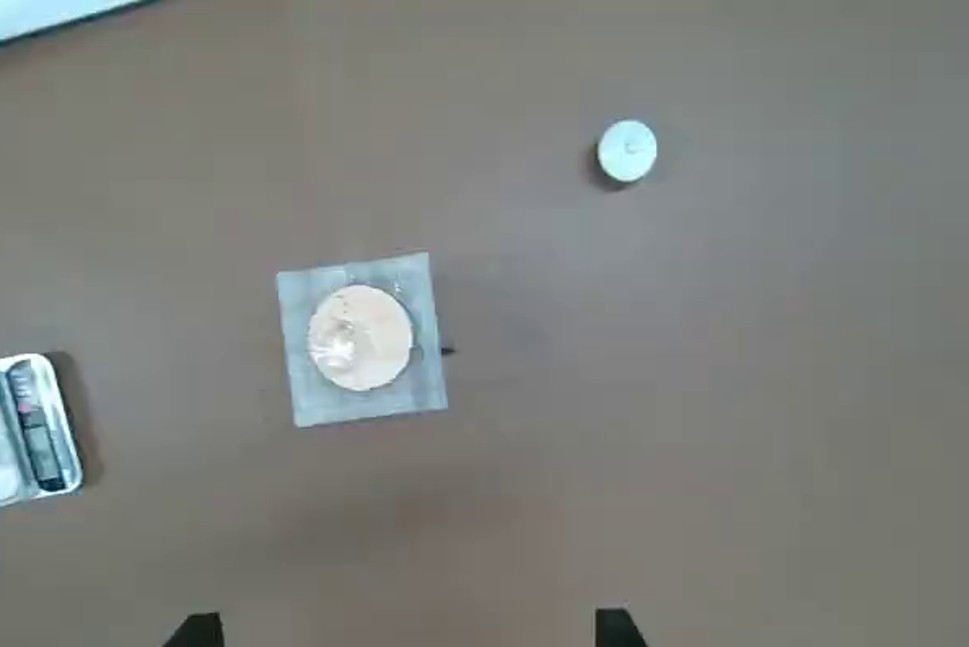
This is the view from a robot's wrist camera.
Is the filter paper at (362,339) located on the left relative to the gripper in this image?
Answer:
yes
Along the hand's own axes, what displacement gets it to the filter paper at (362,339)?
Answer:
0.062 metres left, 0.057 metres up, 0.351 metres forward
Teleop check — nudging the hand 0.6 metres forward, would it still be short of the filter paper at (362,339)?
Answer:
no
